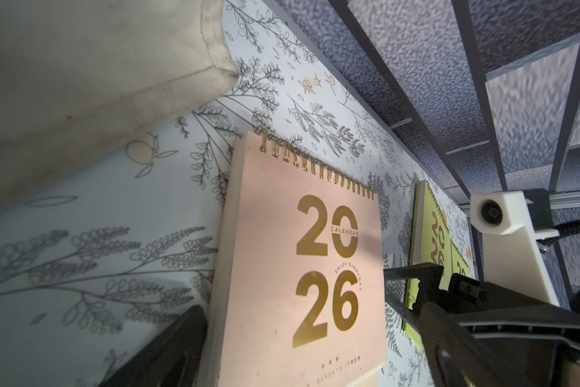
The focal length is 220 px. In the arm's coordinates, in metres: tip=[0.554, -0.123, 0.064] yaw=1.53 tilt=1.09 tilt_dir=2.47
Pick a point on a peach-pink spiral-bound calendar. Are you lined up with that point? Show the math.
Peach-pink spiral-bound calendar: at (297, 330)
Where the gripper would land, going straight down: (276, 308)
Offset right in the picture ≈ 0.016 m
Offset up in the picture ≈ -0.011 m
Picture right, in the arm's axes = (cos(yaw), sin(yaw)) = (cos(1.53), sin(1.53)) = (0.041, 0.999)
Picture up, in the arm's axes = (-sin(yaw), cos(yaw)) = (-0.999, 0.041)
Move = offset right × picture right + offset up × picture up = 0.016 × (0.041, 0.999) + (-0.011) × (-0.999, 0.041) = (0.012, 0.016) m
Goal = tip + move = (0.554, -0.123) + (0.012, 0.016) = (0.566, -0.107) m
Length of the move = √(0.012² + 0.016²) = 0.02000 m
Lined up (within 0.02 m)? 0.02000 ≥ 0.02, so no
